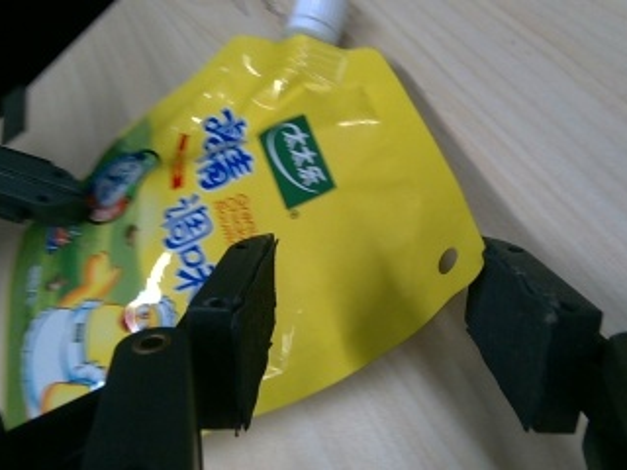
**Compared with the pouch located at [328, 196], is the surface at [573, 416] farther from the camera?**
No.

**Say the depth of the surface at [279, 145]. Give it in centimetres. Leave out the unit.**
15

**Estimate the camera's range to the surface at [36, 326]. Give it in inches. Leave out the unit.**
7

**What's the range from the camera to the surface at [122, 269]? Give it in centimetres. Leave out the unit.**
16

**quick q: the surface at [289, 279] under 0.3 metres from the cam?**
Yes.

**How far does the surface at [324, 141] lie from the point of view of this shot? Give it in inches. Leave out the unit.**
6

